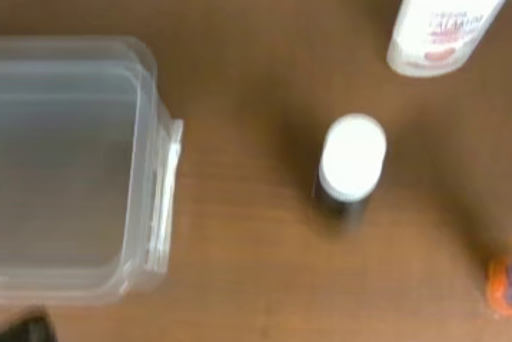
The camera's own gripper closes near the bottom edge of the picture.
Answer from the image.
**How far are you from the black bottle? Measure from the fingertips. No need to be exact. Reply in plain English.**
I estimate 0.14 metres.

